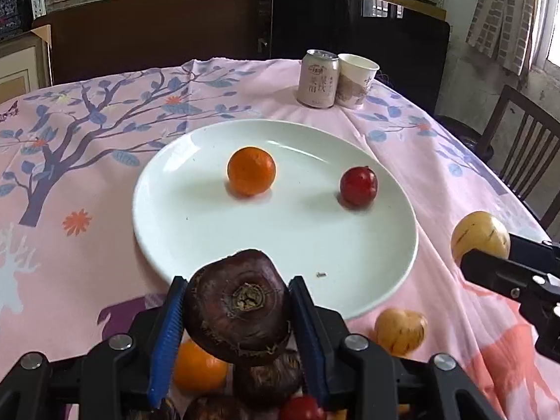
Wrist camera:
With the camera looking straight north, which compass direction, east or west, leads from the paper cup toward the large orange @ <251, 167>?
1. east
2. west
2
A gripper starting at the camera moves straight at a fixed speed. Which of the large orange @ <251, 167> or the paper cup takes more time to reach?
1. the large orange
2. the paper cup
2
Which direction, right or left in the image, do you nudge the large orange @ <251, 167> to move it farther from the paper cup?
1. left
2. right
1
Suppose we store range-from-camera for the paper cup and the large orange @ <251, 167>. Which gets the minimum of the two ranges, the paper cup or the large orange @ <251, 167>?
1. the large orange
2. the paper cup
1
